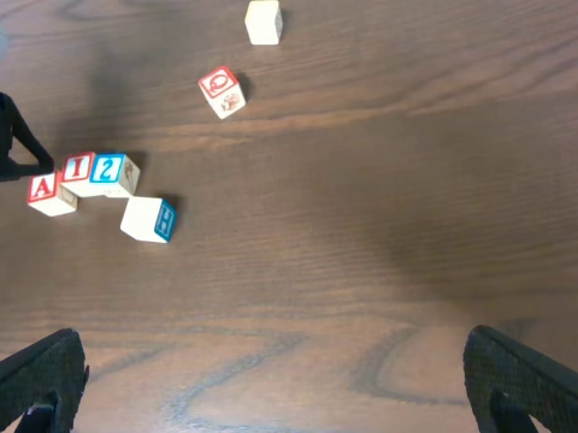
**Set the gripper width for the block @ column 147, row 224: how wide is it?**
To grasp the block @ column 147, row 224, the gripper must open about 4.1 cm.

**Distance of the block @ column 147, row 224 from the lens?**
The distance between the lens and the block @ column 147, row 224 is 31.6 cm.

